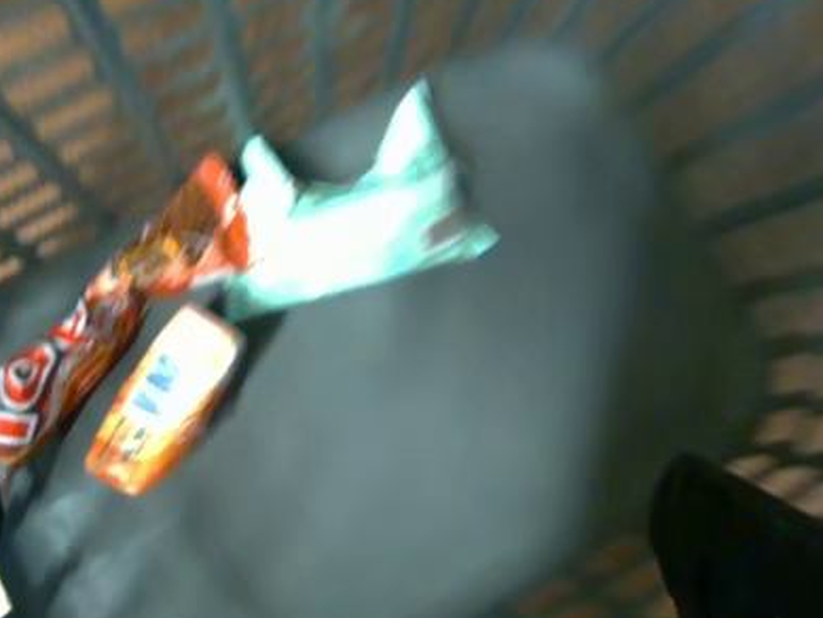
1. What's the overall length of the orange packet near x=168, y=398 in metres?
about 0.074 m
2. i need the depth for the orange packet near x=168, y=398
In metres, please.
about 0.269 m
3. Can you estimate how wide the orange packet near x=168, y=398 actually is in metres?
about 0.035 m
